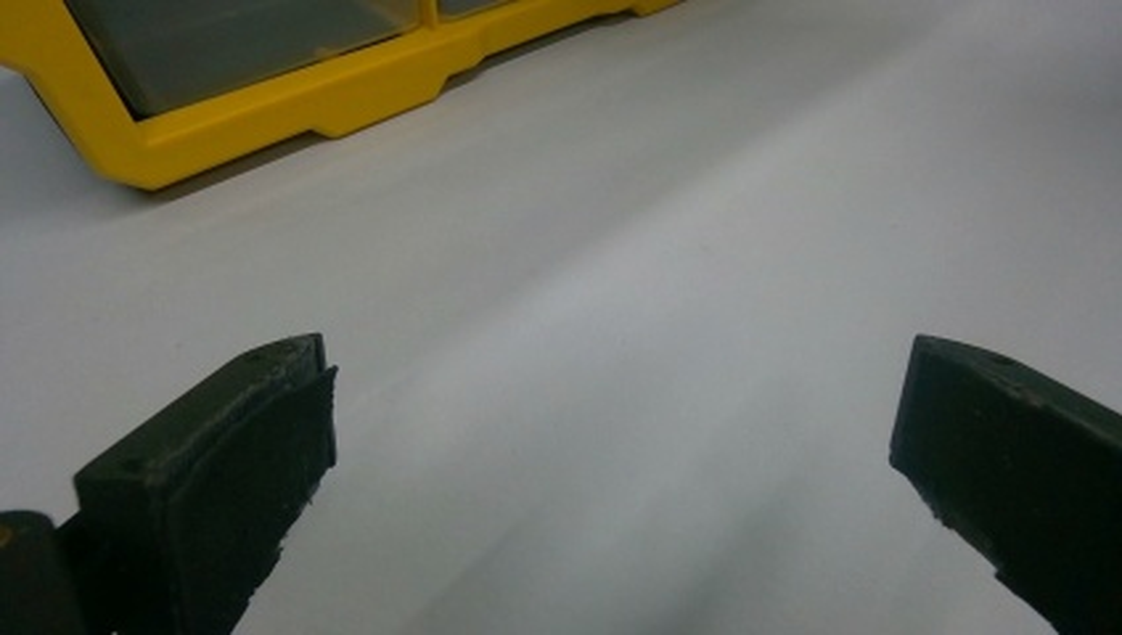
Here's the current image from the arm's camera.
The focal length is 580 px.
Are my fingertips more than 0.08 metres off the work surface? No.
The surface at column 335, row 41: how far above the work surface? About 0.032 metres.
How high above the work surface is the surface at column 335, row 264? About 0.000 metres.
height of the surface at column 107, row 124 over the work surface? About 0.035 metres.
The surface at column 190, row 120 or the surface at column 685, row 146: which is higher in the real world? The surface at column 190, row 120.
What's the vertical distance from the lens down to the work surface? About 0.130 metres.
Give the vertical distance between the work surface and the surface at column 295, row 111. About 0.018 metres.
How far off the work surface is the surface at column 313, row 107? About 0.017 metres.
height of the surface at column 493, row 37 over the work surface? About 0.019 metres.
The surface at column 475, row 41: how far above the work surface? About 0.021 metres.
